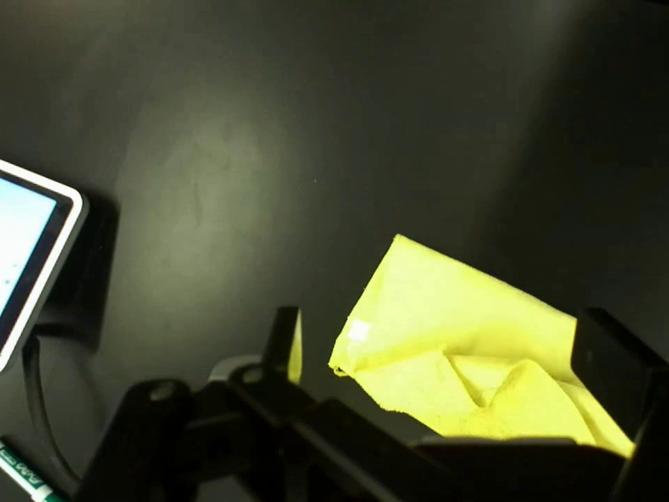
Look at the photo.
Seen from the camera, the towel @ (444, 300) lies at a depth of 42 cm.
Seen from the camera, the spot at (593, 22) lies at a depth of 39 cm.
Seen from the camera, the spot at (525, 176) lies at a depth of 41 cm.
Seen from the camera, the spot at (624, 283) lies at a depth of 39 cm.
